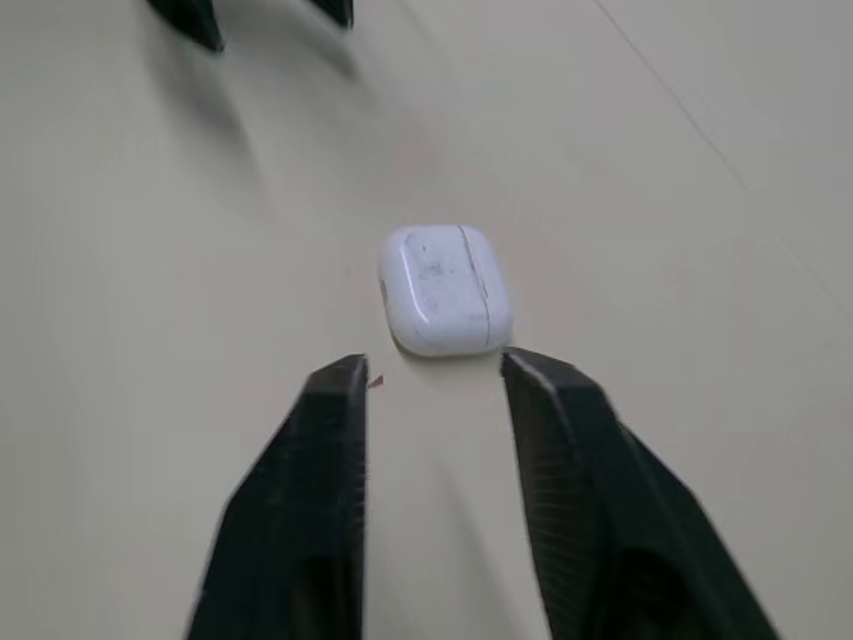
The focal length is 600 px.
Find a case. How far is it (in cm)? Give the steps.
Location: (444, 289)
Endpoints: (383, 301), (503, 281)
Size in pixels = √((503 − 383)² + (301 − 281)²) = 122 px
Physical size ≈ 4.2 cm
Depth = focal length × physical size / size in pixels = 600 × 4.2 / 122 = 20.7 cm
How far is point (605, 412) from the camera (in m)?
0.07
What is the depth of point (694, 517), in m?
0.06
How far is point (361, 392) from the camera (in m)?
0.08
